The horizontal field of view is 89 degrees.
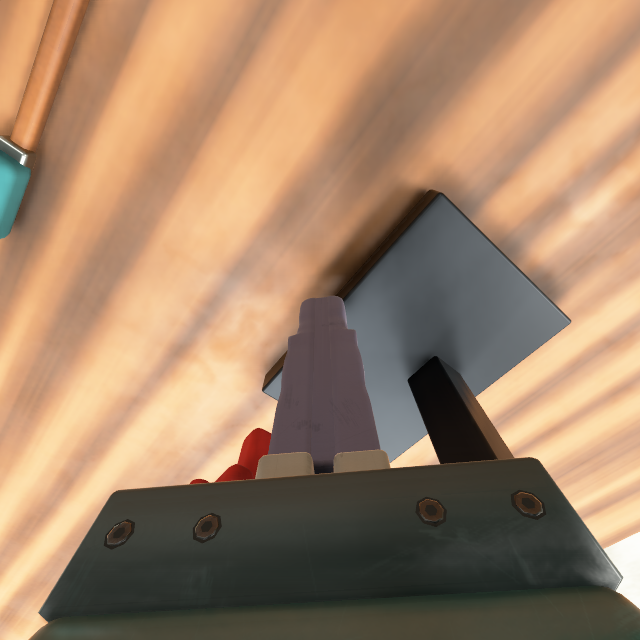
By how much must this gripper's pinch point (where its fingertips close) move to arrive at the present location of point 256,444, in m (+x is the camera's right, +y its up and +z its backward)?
(-0.029, -0.058, 0.028)

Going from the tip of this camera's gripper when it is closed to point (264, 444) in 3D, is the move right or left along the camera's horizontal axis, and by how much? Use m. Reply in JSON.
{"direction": "left", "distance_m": 0.026}

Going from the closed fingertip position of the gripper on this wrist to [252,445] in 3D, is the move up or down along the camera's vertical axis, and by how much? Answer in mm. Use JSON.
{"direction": "down", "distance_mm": 59}

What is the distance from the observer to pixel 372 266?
0.547 ft

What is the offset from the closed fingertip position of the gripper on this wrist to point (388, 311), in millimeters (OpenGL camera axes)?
(36, 0, -9)

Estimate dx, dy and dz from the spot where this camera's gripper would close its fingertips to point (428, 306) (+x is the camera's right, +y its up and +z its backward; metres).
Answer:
(0.057, 0.003, -0.007)

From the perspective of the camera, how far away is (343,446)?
7.8 centimetres

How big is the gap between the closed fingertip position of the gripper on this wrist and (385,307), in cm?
3.5

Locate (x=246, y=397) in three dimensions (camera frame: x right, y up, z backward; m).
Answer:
(-0.052, -0.054, -0.227)

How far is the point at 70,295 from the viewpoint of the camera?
0.191 m

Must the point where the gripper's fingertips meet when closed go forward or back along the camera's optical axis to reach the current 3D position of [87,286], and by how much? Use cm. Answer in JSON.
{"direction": "forward", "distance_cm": 2.1}

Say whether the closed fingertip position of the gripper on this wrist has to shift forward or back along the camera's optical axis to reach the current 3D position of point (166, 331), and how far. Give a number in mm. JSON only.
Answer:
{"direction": "forward", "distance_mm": 34}

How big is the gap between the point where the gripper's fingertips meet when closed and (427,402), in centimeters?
7.4

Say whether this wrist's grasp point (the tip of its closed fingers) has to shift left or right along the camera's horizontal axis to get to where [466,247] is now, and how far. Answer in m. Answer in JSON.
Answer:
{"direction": "right", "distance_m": 0.071}

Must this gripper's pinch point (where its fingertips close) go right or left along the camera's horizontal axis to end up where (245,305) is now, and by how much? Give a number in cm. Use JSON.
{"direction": "left", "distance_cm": 4.7}

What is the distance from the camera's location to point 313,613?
0.042 m

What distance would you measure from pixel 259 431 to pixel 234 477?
0.032 metres

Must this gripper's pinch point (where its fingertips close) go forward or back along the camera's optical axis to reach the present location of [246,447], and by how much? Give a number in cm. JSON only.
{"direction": "back", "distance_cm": 2.6}
